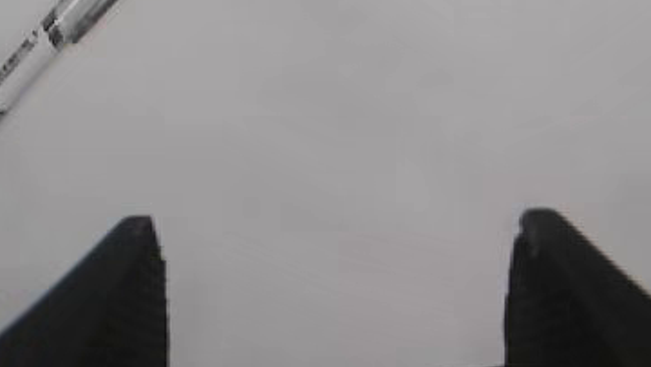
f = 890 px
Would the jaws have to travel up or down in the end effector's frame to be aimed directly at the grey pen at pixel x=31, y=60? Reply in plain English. To aim directly at the grey pen at pixel x=31, y=60, the end effector must shift, in its own frame, down.
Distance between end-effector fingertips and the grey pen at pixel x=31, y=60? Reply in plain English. The straight-line distance between the gripper tips and the grey pen at pixel x=31, y=60 is 0.235 m.
